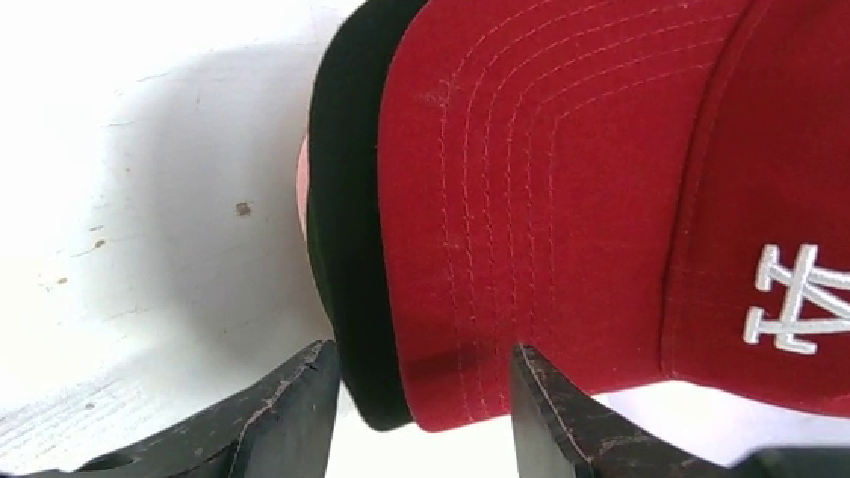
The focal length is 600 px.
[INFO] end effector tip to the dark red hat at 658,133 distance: 8.3 centimeters.
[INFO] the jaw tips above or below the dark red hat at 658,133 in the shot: Below.
